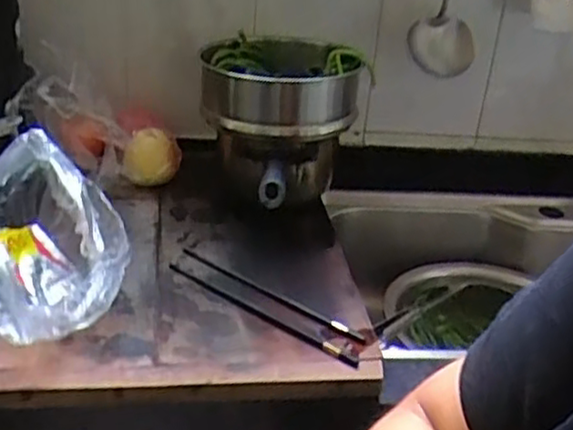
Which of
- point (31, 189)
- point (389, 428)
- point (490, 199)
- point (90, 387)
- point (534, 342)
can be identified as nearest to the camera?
point (534, 342)

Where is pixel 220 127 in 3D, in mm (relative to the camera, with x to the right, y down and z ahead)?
(-89, -119, 970)

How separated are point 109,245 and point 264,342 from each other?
0.665ft

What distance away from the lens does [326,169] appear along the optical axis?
3.325ft

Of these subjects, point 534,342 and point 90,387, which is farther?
point 90,387

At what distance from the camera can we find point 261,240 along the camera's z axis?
93.9 centimetres

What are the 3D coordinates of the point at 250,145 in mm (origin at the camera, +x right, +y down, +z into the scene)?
(-49, -94, 959)

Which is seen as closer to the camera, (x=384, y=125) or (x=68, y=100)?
(x=68, y=100)

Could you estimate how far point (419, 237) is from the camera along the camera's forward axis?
1.15 metres

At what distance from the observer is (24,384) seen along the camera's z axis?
0.66 meters

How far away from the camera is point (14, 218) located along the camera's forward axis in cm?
81.5

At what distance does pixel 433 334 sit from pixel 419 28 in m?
0.45

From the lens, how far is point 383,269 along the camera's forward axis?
1.11 m

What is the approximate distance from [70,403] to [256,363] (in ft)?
0.59

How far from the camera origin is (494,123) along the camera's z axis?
1.25 m

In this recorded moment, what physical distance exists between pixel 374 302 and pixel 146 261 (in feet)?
1.29

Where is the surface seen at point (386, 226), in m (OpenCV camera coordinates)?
(0.160, 0.018, 1.143)

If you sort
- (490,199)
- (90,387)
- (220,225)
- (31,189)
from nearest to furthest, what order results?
1. (90,387)
2. (31,189)
3. (220,225)
4. (490,199)

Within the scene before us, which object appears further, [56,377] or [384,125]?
[384,125]

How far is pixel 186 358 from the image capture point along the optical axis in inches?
27.62

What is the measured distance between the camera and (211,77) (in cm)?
96.3

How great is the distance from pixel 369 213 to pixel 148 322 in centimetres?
49.0

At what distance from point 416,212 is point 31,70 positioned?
2.069 feet
